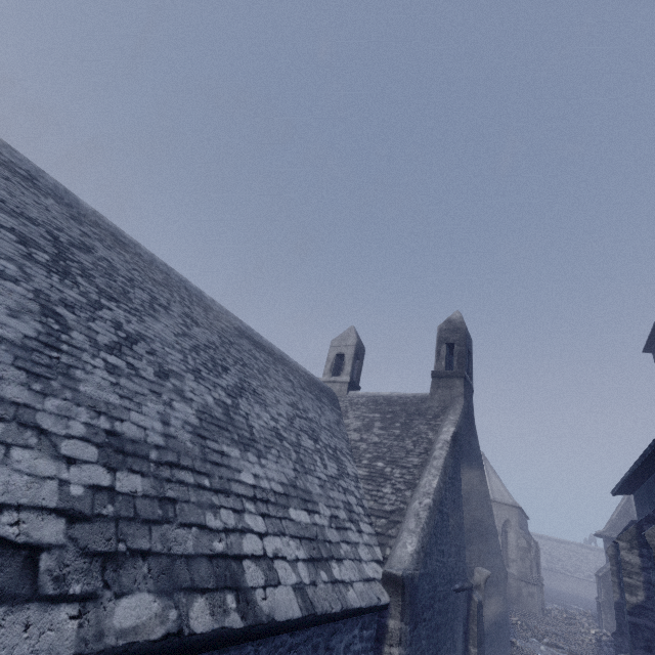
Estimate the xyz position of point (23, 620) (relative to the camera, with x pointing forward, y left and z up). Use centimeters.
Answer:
(192, 179, -172)

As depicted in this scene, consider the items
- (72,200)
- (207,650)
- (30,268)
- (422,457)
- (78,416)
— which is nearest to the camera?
(207,650)

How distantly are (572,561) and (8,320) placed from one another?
308 ft

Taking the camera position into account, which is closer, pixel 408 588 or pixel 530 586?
pixel 408 588

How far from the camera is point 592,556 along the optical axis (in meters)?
66.0

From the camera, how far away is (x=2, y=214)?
505 cm

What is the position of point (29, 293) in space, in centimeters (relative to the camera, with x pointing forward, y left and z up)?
(405, 369, 42)

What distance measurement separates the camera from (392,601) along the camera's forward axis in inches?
218

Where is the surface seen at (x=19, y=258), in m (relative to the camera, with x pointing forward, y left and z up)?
(4.48, 4.21, 0.95)

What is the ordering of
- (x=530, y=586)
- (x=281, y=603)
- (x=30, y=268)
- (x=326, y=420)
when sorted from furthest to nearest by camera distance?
(x=530, y=586) → (x=326, y=420) → (x=30, y=268) → (x=281, y=603)

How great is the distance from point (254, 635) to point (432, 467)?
6.67 m

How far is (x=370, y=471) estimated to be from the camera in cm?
948

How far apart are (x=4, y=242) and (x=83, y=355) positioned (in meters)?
2.18

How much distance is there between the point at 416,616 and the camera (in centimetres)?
586

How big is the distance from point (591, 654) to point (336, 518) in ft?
76.2

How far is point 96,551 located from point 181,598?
82 cm

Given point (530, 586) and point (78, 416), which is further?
point (530, 586)

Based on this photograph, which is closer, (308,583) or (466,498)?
(308,583)

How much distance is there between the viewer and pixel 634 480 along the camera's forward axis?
11375 mm

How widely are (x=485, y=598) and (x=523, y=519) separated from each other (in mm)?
26157

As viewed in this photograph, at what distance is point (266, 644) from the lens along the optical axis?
3.50 meters

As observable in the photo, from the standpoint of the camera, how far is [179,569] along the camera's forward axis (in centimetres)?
295

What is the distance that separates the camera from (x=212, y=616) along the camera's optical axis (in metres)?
2.85
